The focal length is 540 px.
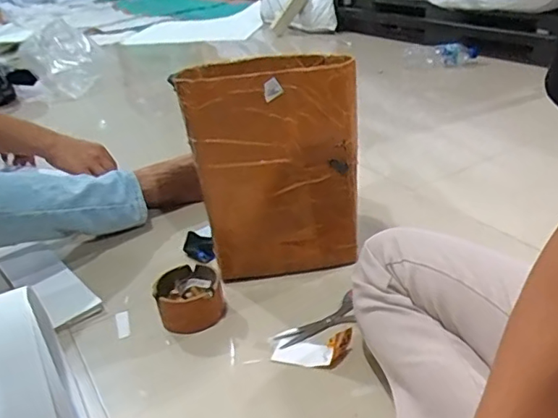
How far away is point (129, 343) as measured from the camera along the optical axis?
678mm

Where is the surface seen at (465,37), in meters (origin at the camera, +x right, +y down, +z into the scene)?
(0.544, -0.502, 1.552)

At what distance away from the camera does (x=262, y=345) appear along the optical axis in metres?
0.634

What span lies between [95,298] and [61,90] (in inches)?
43.72

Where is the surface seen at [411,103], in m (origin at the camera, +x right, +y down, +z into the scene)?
(0.431, -0.345, 1.735)

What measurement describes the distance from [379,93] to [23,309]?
133.6 centimetres

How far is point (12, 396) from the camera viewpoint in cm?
48.4

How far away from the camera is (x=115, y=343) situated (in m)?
0.674

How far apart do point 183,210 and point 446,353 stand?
586 millimetres

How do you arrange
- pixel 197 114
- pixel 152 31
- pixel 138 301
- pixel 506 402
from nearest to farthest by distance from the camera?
pixel 506 402
pixel 197 114
pixel 138 301
pixel 152 31

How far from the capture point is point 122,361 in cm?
64.2

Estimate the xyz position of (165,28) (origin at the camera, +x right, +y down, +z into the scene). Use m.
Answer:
(-0.476, -0.759, 2.313)

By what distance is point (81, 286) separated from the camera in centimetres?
76.8

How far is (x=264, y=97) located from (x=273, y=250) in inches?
8.18

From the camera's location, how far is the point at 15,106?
5.349 feet

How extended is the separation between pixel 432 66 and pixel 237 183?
3.588 ft

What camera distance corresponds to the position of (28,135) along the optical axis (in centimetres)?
95.2

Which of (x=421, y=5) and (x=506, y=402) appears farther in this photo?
(x=421, y=5)

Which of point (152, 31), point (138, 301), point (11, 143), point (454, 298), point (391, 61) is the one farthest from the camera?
point (152, 31)

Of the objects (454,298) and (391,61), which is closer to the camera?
(454,298)

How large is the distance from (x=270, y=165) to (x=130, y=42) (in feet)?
5.704

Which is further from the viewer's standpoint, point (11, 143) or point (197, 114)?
point (11, 143)

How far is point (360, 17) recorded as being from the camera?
2096 mm
